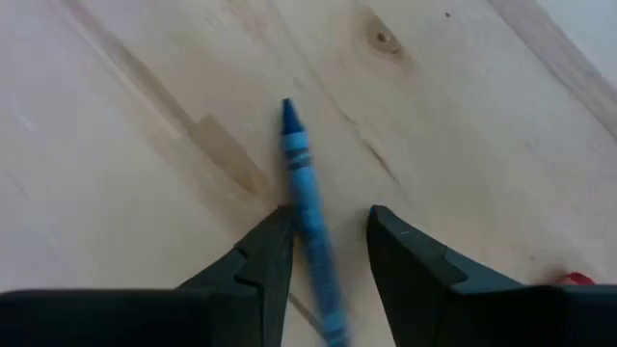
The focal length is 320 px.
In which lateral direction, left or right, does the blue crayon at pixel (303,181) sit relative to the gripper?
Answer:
left
